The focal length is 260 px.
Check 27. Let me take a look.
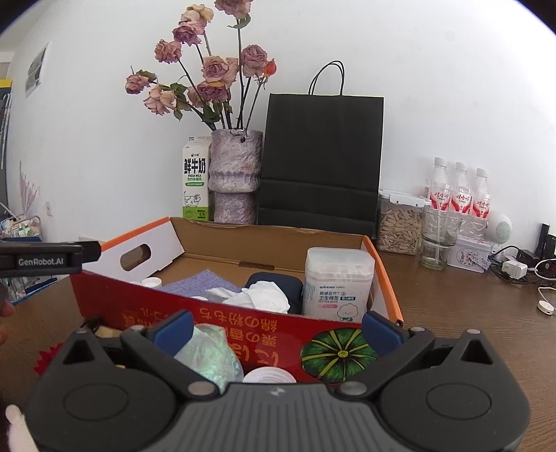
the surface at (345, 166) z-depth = 19.3 inches
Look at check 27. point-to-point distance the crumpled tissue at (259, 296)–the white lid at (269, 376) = 2.7 inches
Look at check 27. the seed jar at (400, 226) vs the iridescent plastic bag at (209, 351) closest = the iridescent plastic bag
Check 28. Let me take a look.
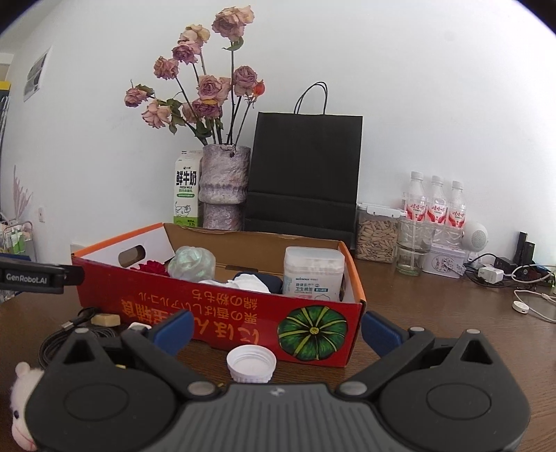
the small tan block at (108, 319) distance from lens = 8.9 inches
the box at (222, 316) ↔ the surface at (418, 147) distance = 25.1 inches
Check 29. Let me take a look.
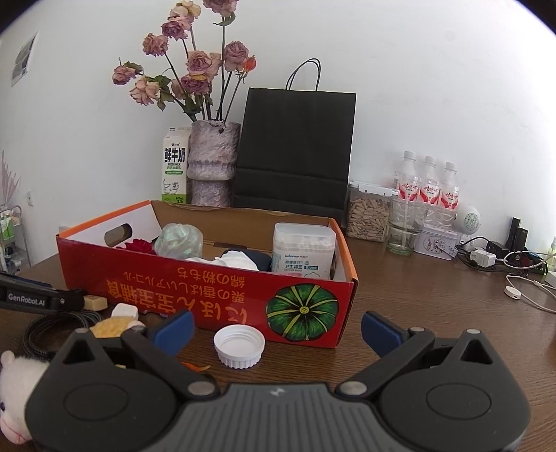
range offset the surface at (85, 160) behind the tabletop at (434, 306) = 18.7 inches
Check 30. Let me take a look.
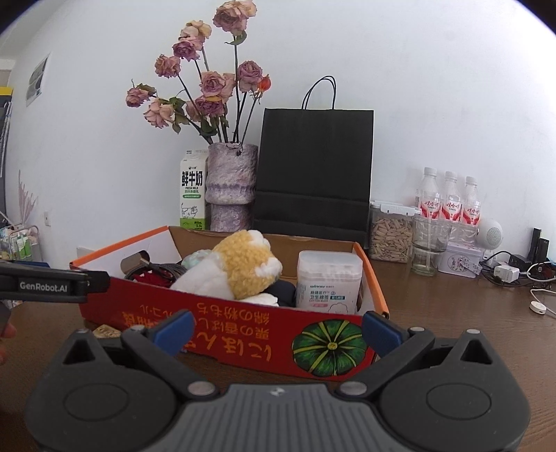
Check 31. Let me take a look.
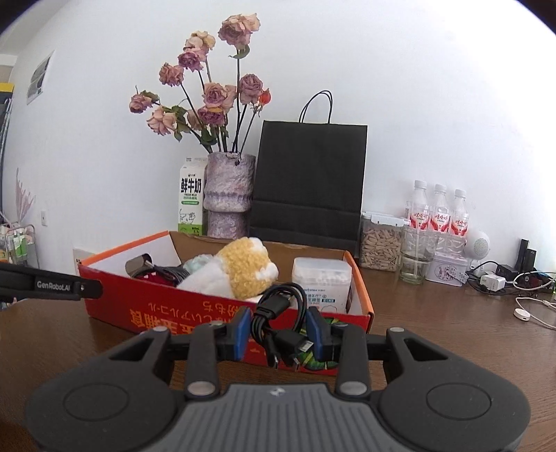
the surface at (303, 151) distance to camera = 22.0 inches
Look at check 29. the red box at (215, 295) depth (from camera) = 8.3 inches
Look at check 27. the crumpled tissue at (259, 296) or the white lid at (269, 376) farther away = the crumpled tissue
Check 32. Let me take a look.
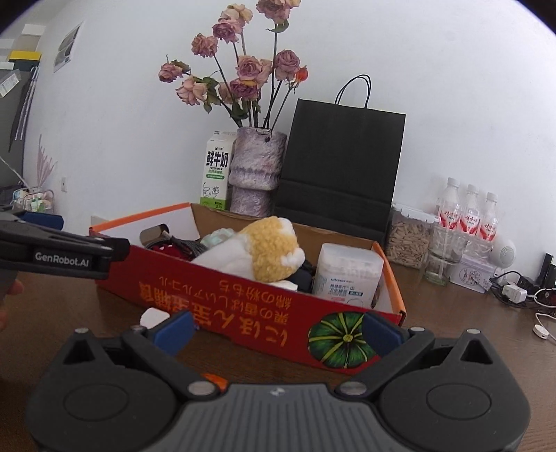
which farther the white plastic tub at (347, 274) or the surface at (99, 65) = the surface at (99, 65)
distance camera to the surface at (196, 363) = 7.5 inches
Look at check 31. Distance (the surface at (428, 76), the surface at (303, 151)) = 17.9 inches
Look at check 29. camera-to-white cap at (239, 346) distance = 7.7 inches
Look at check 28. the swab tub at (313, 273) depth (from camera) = 10.7 inches
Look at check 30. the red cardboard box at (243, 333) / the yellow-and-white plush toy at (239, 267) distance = 2.2 inches
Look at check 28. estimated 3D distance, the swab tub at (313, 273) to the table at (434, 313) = 8.5 inches
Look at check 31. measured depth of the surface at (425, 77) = 20.4 inches
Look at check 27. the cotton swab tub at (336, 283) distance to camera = 9.2 inches
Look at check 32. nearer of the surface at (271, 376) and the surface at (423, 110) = the surface at (271, 376)
